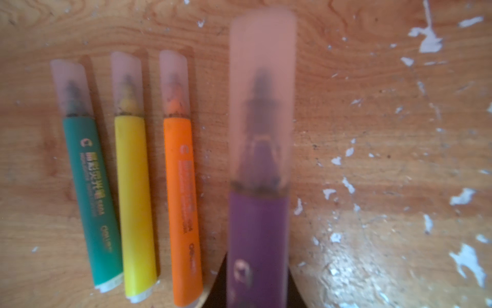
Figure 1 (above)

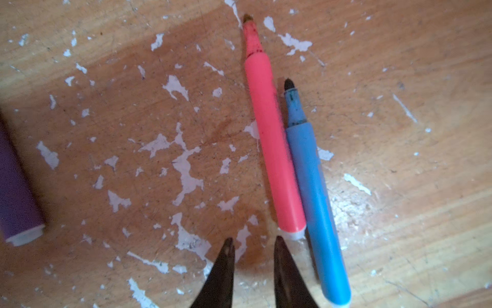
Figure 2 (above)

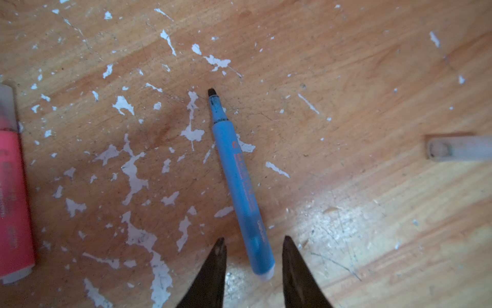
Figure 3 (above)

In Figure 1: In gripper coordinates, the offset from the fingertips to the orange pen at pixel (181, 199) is 3.7cm to the left, 2.2cm up and 1.1cm forward.
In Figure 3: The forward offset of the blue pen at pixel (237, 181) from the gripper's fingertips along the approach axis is 3.0cm.
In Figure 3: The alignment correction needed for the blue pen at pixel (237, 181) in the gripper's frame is 0.7cm to the left and 2.0cm up.
